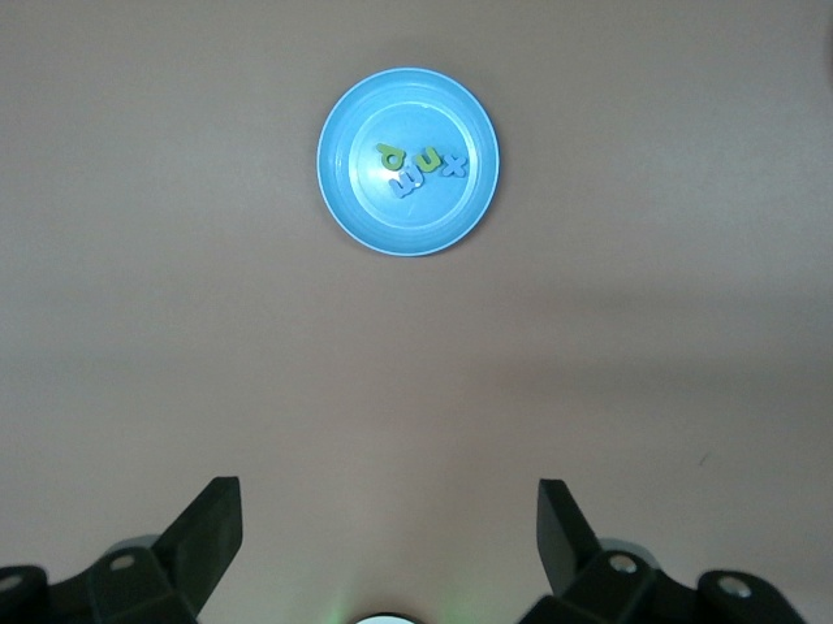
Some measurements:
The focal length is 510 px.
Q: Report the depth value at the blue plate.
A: approx. 56.7 cm
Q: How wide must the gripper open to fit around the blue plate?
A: approx. 19.9 cm
